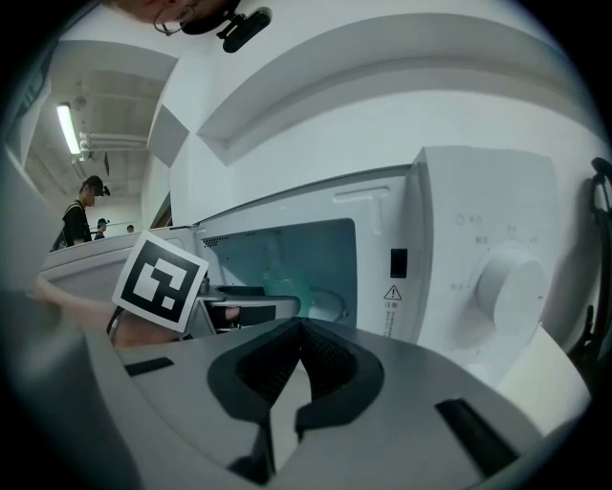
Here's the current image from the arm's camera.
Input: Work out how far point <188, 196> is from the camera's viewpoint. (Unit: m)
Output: 0.467
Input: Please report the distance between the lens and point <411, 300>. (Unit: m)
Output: 0.080
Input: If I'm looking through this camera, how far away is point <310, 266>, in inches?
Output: 16.1
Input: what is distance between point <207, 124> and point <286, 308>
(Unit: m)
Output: 0.741
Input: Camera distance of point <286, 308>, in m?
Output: 0.158
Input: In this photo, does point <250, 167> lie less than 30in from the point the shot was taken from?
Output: yep
